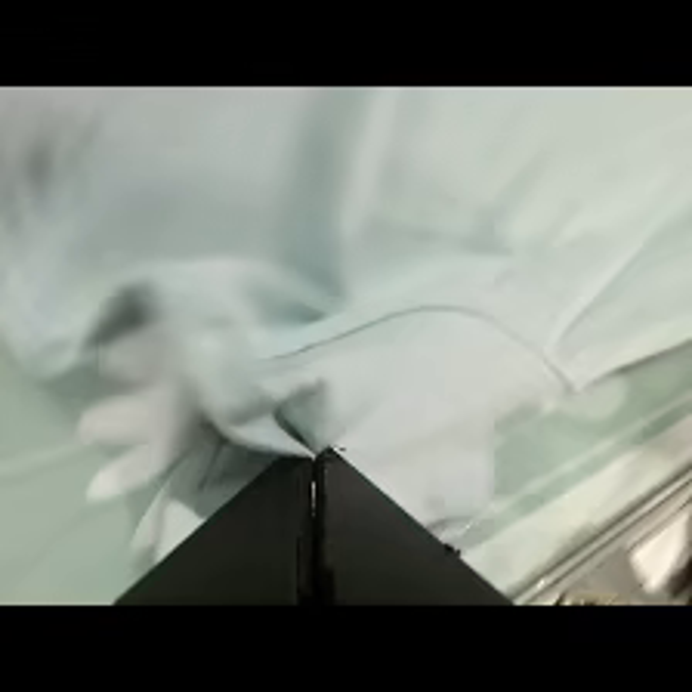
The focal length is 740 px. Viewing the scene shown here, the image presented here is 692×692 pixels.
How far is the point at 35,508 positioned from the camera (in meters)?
0.20

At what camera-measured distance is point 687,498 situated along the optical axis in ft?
1.81

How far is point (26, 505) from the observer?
20.3 cm

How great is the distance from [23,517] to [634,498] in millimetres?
421

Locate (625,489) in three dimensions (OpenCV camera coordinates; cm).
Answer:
(19.8, 8.6, 48.4)

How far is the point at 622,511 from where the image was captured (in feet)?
1.63

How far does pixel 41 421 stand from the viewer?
0.20 meters

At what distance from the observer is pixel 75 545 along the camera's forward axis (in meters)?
0.22

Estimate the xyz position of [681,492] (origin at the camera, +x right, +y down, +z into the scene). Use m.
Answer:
(0.264, 0.100, 0.546)

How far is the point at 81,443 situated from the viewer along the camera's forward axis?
206 mm

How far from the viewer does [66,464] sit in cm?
20.5

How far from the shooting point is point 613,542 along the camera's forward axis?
0.50 meters

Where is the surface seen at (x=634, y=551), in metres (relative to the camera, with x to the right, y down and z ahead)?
(0.222, 0.138, 0.526)
